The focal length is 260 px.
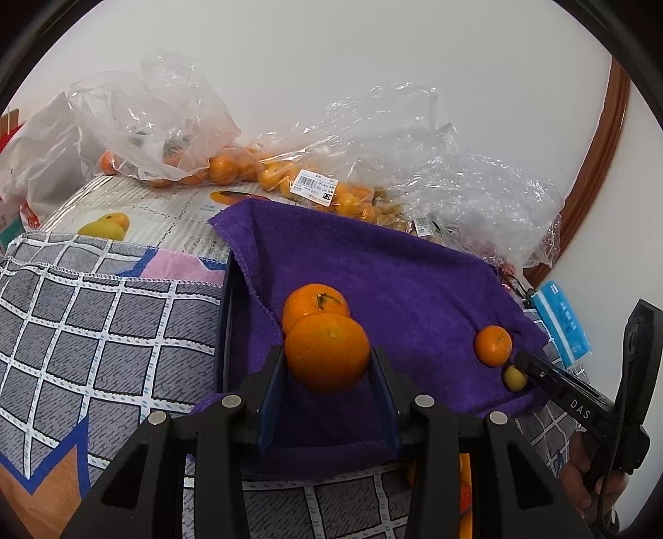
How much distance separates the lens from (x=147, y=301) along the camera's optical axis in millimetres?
141

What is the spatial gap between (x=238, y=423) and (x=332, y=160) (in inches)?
12.61

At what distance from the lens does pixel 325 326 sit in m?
0.110

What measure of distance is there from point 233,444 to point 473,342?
24.4cm

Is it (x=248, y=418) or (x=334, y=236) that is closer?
(x=248, y=418)

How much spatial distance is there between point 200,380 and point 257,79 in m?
0.390

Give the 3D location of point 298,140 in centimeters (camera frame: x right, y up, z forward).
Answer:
(-3.9, 19.8, 30.0)

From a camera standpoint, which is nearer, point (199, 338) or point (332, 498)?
point (332, 498)

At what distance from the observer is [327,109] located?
0.896 ft

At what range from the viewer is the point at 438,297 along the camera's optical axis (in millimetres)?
265

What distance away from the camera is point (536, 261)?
449 millimetres

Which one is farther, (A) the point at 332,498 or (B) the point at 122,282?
(B) the point at 122,282

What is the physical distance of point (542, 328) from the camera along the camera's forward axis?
307mm

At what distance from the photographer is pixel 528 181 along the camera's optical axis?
0.222 meters

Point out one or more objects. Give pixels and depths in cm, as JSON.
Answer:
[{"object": "purple towel", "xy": [372, 265], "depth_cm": 26.0}]

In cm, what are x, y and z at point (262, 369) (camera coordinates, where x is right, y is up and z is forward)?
(-2.5, -3.2, 9.4)

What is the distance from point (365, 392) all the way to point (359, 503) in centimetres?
7.2

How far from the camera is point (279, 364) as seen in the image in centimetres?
10.1
